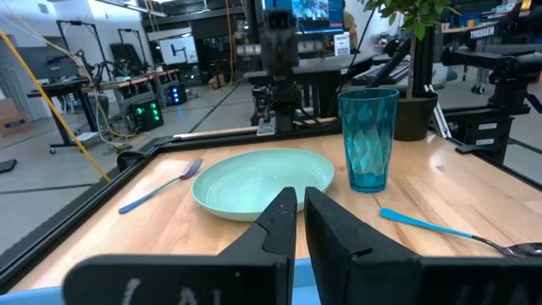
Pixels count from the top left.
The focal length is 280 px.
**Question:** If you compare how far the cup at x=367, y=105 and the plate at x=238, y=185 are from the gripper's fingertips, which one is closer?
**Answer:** cup

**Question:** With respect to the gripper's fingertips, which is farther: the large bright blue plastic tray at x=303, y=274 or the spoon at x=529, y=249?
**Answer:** spoon

